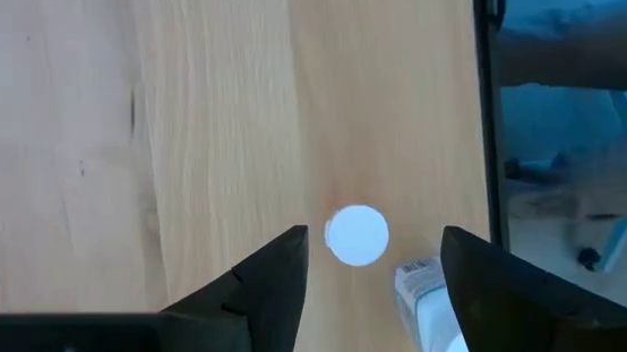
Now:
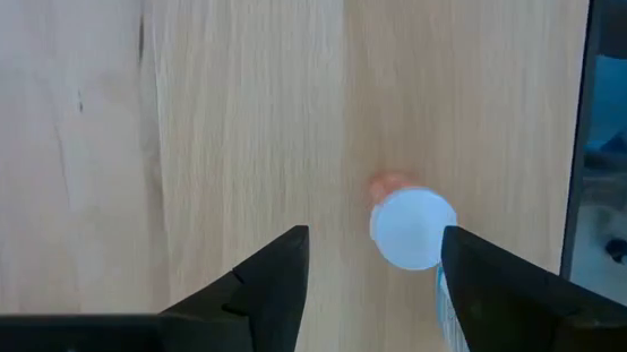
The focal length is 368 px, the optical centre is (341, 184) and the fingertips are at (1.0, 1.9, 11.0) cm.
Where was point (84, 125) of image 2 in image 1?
[85, 187]
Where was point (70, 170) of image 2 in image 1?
[73, 226]
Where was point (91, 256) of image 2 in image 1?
[93, 298]
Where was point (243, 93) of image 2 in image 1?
[222, 144]
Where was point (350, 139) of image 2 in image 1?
[308, 174]
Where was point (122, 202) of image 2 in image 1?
[121, 249]
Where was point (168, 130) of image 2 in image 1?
[162, 182]
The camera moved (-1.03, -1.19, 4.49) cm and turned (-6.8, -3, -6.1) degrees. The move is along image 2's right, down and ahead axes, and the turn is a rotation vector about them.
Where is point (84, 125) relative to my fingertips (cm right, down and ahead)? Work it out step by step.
Match in image 1: (85, 187)
Lens distortion: small
With the camera's turn undone = (85, 187) rotated by (6.8, 3, 6.1) degrees = (114, 118)
Shift in x = 114 - 84 = 30 px
Pixels from centre = 114 - 341 = -227 px
Depth = (focal length * move right - pixels from centre * move ahead) / shift = (368 * (-1.03) - (-227) * 4.49) / 30 = (-379.04 - (-1019.23)) / 30 = 640.19 / 30 = 21.3 cm
Right of the camera: about -15.1 cm
Down from the camera: about -3.5 cm
From the fingertips = (right, down, depth) - fingertips = (-15.1, -3.5, 21.3) - (1.0, 1.9, 11.0) = (-16.1, -5.4, 10.3) cm
Between the fingers? no
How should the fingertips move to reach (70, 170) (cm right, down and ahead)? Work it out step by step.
Match in image 1: (73, 226)
Lens distortion: small
With the camera's turn undone = (73, 226) rotated by (6.8, 3, 6.1) degrees = (101, 155)
Shift in x = 101 - 70 = 31 px
Pixels from centre = 101 - 341 = -240 px
Depth = (focal length * move right - pixels from centre * move ahead) / shift = (368 * (-1.03) - (-240) * 4.49) / 31 = (-379.04 - (-1077.6)) / 31 = 698.56 / 31 = 22.5 cm
Right of the camera: about -16.8 cm
Down from the camera: about -0.9 cm
From the fingertips = (right, down, depth) - fingertips = (-16.8, -0.9, 22.5) - (1.0, 1.9, 11.0) = (-17.8, -2.8, 11.5) cm
Between the fingers? no
